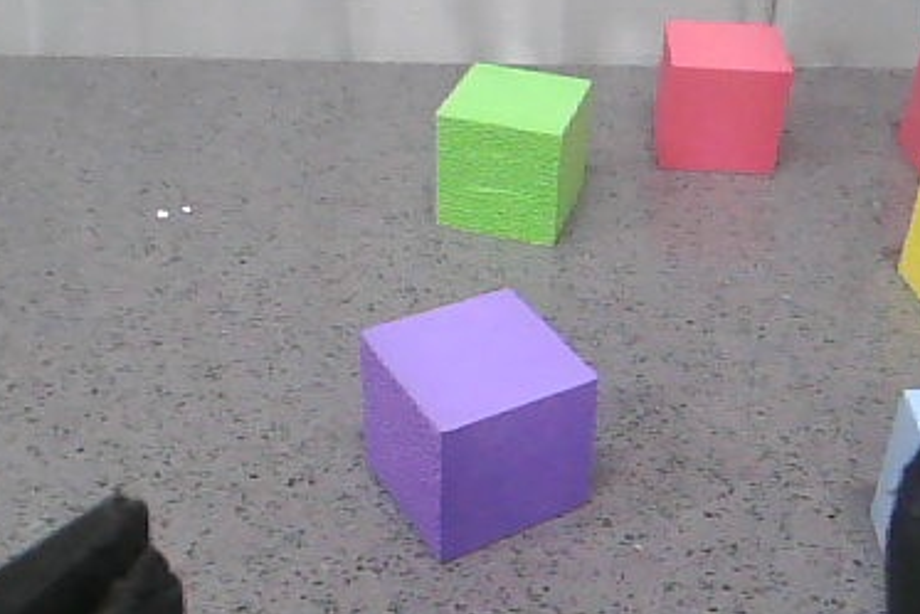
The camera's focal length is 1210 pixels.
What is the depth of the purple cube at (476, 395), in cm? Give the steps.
True span ≈ 8.2 cm
Endpoints: (450, 304), (516, 531)
Apparent span = √((516 - 450)² + (531 - 304)²) = 236 px
Depth = focal length · true span / apparent span = 1210 · 8.2 / 236 = 42.0 cm
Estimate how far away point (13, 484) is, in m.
0.427
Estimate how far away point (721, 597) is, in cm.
40.1
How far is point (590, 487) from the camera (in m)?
0.440
